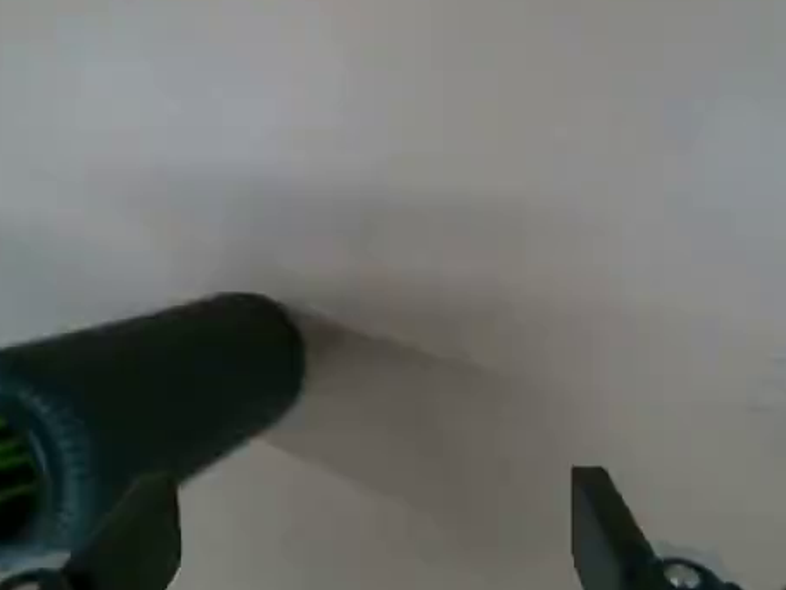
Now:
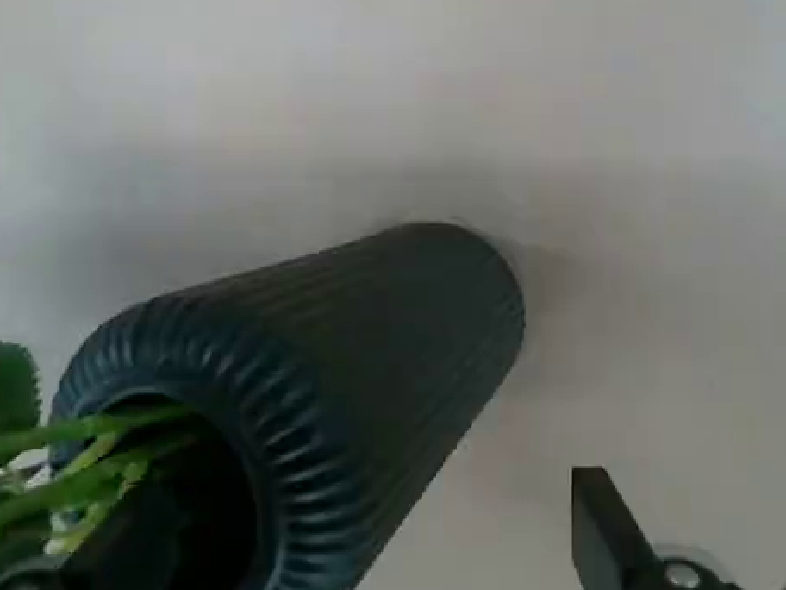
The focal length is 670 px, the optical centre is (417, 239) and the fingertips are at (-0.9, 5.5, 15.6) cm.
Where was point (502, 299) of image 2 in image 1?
[279, 368]
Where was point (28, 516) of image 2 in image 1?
out of view
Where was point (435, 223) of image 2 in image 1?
[244, 294]
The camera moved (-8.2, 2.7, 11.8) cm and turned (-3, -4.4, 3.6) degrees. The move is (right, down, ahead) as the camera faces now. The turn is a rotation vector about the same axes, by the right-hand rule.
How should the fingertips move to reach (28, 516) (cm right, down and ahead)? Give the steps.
In image 1: out of view, so can't triangulate
Depth by eye ≈ 14.1 cm
Right of the camera = (x − centre x) × depth ÷ focal length = (28 − 417) × 14.1 ÷ 670 = -8.2 cm
Down from the camera = (y − centre y) × depth ÷ focal length = (516 − 239) × 14.1 ÷ 670 = 5.8 cm
From the fingertips = (right, down, depth) − fingertips = (-8.2, 5.8, 14.1) − (-0.9, 5.5, 15.6) = (-7.3, 0.3, -1.5) cm
If I closed now, would that point be between the fingertips? no
